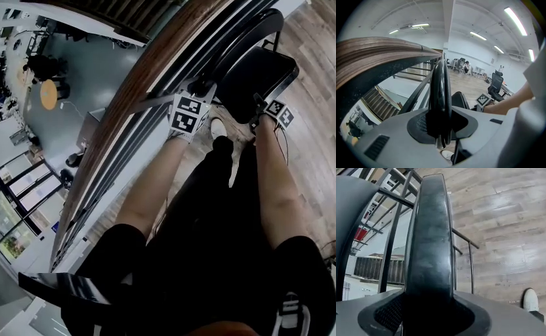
Need depth of point x=494, y=236 from the camera. Measure in cm. Answer in a sentence. -> That's 70.3 cm.
Report the depth value at point x=428, y=170. Measure in cm. Answer in a sentence. -> Point x=428, y=170 sits about 177.9 cm away.
nearer the camera? point x=470, y=186 or point x=497, y=273
Answer in a sentence. -> Pretty sure it's point x=497, y=273.
How much distance separates the camera from point x=386, y=268 (cm)? Answer in a sentence. -> It's about 33.0 cm away.
